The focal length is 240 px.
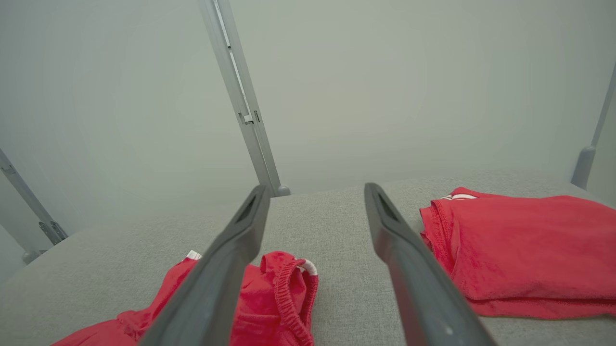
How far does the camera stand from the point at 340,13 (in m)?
0.58

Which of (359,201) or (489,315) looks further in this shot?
(359,201)

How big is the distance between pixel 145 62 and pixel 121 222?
457 millimetres

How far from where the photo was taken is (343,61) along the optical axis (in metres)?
0.62

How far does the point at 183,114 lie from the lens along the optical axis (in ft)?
2.42

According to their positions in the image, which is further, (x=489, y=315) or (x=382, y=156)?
(x=382, y=156)

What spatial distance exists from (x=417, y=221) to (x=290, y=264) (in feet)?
0.68

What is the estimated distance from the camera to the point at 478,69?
23.57 inches

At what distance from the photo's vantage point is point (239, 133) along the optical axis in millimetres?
748

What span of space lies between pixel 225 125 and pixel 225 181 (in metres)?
0.20

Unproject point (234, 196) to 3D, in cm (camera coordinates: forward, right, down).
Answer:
(85.1, -26.0, 8.8)

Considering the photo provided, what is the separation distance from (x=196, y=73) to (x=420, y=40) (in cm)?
61.3

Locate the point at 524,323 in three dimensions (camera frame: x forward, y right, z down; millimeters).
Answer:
(196, 190, 132)

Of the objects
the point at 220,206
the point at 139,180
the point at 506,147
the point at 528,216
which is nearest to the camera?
the point at 528,216

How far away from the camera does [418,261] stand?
2.71 inches

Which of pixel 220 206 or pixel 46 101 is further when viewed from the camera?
pixel 46 101

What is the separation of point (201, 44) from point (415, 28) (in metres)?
0.56

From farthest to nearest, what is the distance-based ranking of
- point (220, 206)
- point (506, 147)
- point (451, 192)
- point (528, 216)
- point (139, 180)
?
point (139, 180)
point (506, 147)
point (220, 206)
point (451, 192)
point (528, 216)

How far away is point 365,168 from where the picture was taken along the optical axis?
2.469 ft

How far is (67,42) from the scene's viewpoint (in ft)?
2.18

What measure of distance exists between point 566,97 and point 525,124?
11.4cm

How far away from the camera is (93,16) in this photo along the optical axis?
627 millimetres

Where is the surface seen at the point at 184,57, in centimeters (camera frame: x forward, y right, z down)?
(66.2, -34.5, -32.3)
